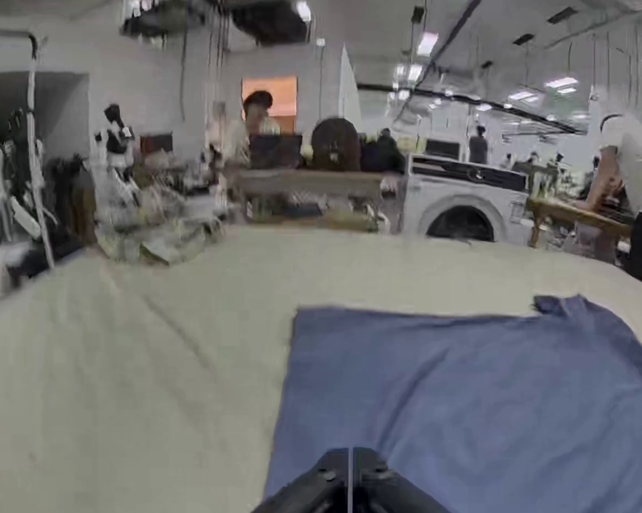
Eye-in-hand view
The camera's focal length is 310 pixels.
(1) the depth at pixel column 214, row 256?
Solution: 75 centimeters.
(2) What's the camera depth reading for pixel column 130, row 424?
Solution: 25 centimeters.
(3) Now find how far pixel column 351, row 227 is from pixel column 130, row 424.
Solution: 154 centimeters.
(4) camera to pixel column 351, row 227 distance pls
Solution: 171 centimeters.
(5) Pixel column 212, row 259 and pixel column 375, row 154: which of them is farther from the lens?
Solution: Pixel column 375, row 154.
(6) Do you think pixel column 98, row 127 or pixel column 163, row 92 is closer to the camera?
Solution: Pixel column 98, row 127.
